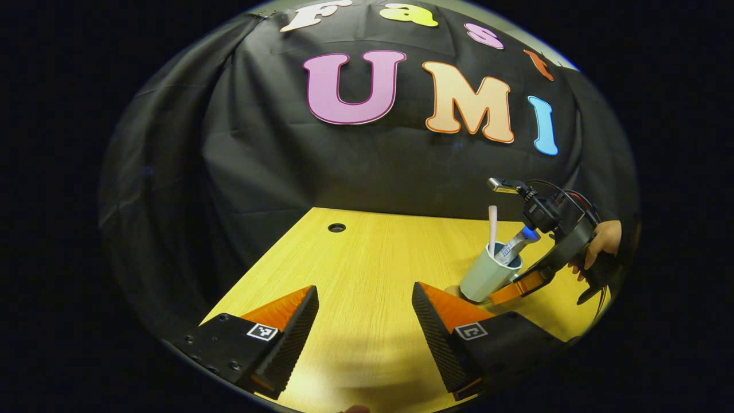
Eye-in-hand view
From where the picture was taken, the yellow desktop at x=355, y=258 is about 42 cm away.
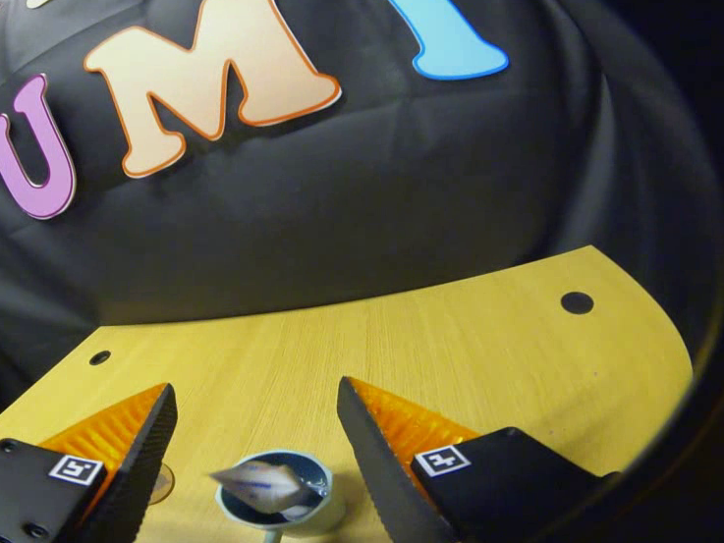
From where the picture was taken, the surface at x=383, y=434 is about 10 cm away.
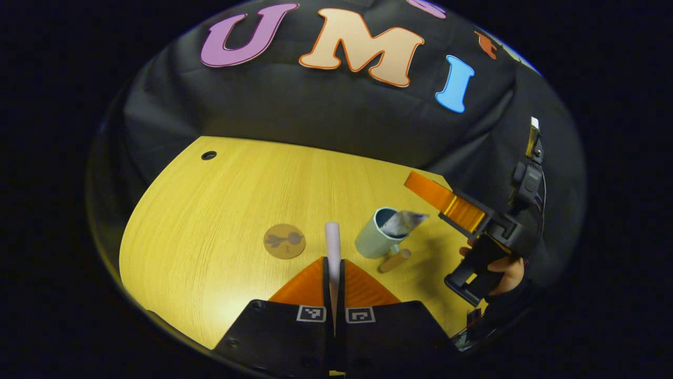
From where the picture was taken, the pale cup at x=370, y=241 is about 30 cm away.
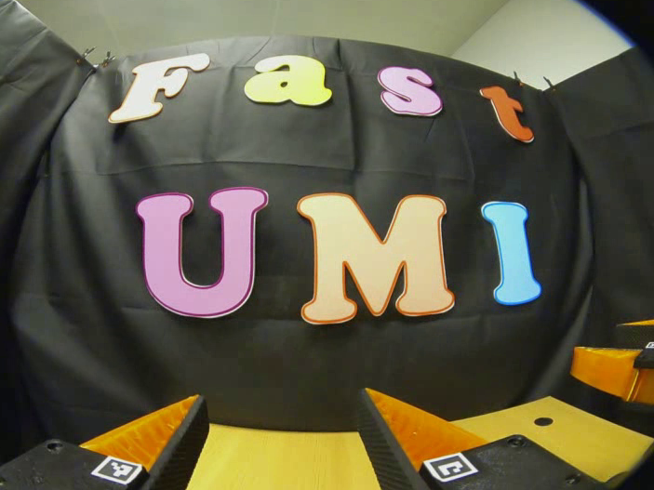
From where the picture was taken, the surface at x=478, y=301 is about 60 cm away.
